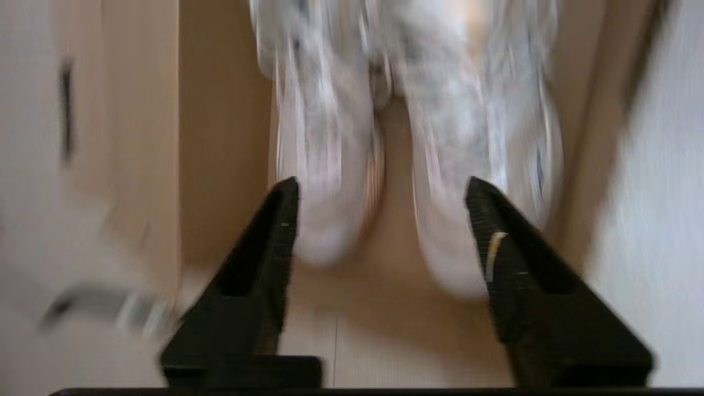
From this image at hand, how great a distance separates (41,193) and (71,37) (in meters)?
0.26

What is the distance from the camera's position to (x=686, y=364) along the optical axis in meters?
0.28

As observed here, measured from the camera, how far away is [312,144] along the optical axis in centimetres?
31.5

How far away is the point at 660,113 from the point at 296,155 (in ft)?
0.96

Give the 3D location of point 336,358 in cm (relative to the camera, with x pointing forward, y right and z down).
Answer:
(40.2, -1.9, 18.3)

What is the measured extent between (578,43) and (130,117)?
0.38 m

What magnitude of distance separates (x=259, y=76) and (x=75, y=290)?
507 mm

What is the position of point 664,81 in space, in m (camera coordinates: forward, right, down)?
(0.264, 0.233, -0.087)

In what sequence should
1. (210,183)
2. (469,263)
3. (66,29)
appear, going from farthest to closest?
(66,29) > (210,183) > (469,263)

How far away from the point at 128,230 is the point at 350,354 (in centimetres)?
26.0

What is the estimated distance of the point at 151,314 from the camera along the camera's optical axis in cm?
51.7

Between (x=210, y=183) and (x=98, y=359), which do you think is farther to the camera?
(x=98, y=359)

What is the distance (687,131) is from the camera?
0.857 ft

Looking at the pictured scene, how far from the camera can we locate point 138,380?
0.55 m

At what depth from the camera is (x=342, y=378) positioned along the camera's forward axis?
403 mm

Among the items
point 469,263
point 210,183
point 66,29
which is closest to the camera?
point 469,263

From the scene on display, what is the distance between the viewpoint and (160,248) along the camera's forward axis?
1.029 ft

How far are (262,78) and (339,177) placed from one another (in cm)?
15.1

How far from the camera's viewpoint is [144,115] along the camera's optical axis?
1.010ft

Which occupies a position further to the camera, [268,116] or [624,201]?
[268,116]

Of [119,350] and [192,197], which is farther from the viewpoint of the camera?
[119,350]

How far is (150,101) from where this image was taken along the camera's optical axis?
0.995ft

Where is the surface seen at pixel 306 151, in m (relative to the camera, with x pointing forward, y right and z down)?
(0.320, -0.043, -0.042)
